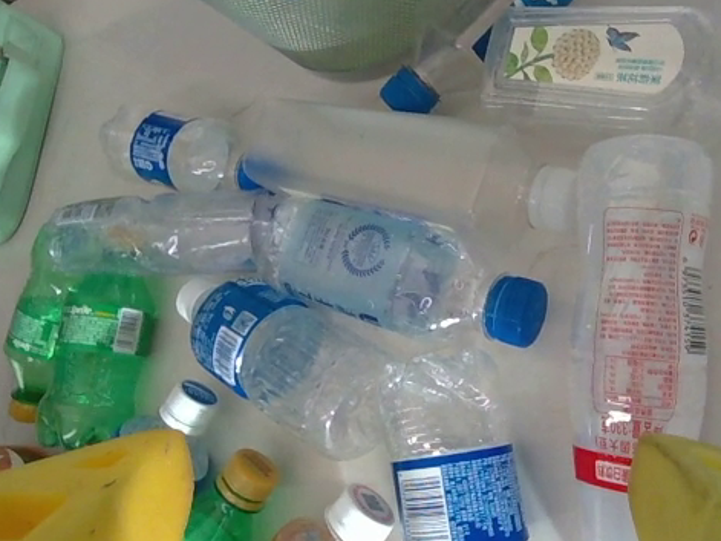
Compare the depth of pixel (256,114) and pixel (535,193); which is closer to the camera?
Pixel (535,193)
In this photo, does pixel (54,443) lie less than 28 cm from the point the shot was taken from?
No
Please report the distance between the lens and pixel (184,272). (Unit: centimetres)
40.4 cm
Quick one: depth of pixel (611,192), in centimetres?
24.0 cm
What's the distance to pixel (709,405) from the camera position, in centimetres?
25.2 cm
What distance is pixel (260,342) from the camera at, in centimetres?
32.6 cm
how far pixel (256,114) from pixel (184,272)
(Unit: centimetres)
13.6 cm
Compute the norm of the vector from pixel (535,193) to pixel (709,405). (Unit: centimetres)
12.0 cm
